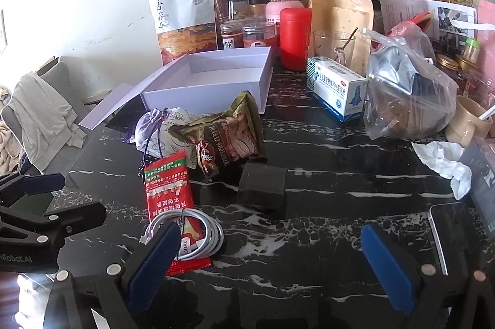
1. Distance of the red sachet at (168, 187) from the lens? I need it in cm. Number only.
21.6
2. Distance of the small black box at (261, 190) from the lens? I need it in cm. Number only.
19.6
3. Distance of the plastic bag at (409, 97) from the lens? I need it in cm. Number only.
22.7
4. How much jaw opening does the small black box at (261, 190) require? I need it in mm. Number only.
43
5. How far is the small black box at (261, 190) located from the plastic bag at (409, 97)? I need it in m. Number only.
0.218
